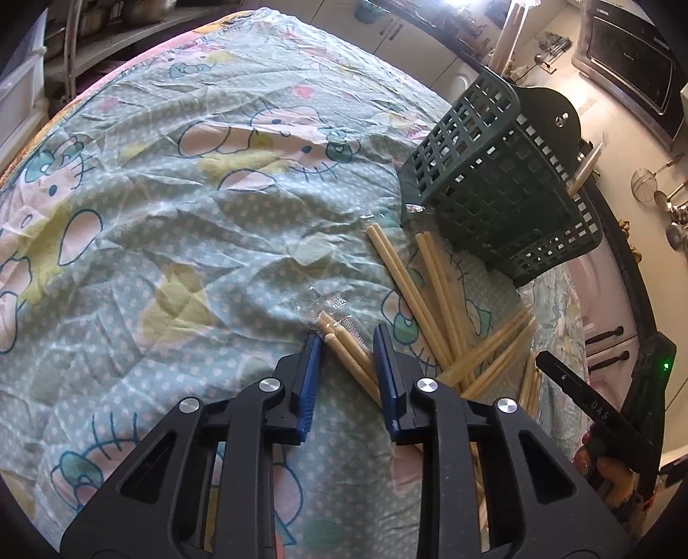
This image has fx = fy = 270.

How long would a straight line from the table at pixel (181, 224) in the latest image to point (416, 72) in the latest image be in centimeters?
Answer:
168.7cm
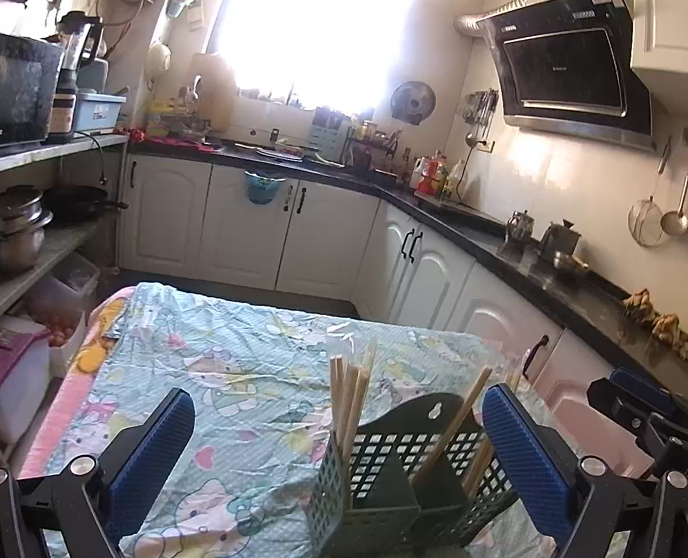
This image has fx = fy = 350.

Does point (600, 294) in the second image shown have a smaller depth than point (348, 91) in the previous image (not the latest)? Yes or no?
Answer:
no
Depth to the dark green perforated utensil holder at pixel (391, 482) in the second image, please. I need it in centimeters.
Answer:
26.7cm
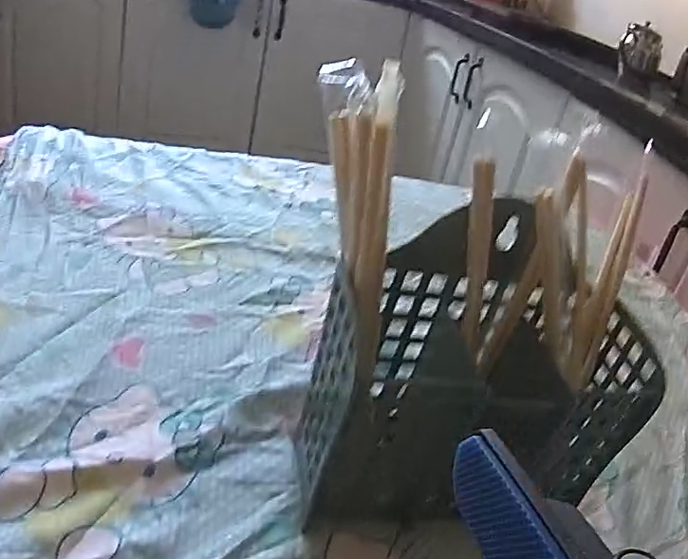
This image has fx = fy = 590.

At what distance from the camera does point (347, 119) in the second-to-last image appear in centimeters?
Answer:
203.2cm
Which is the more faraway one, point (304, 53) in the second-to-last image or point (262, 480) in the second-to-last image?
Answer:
point (304, 53) in the second-to-last image
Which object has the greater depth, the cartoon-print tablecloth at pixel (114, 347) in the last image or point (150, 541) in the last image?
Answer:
the cartoon-print tablecloth at pixel (114, 347) in the last image
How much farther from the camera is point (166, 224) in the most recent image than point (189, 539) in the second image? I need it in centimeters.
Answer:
26.6cm
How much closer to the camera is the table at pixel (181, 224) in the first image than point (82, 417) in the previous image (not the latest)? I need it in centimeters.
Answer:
18.5cm
